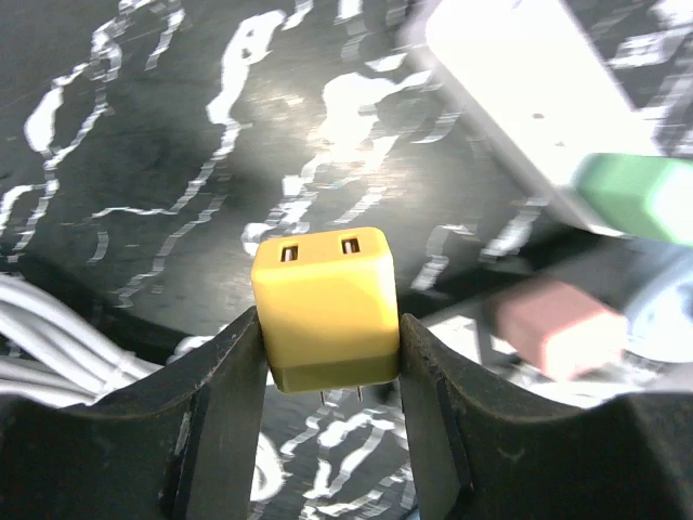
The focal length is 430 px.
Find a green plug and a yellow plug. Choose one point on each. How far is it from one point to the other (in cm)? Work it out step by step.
Green plug: at (641, 194), depth ≈ 17.9 cm
Yellow plug: at (323, 286), depth ≈ 11.7 cm
Offset across the image ≈ 13.8 cm
Depth offset = 17.9 - 11.7 = 6.2 cm
Straight-line distance = √(offset across the image² + depth offset²) = √(13.8² + 6.2²) = 15.1 cm
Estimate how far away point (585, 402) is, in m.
0.266
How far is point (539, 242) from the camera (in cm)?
26.2
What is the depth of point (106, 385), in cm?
17.9
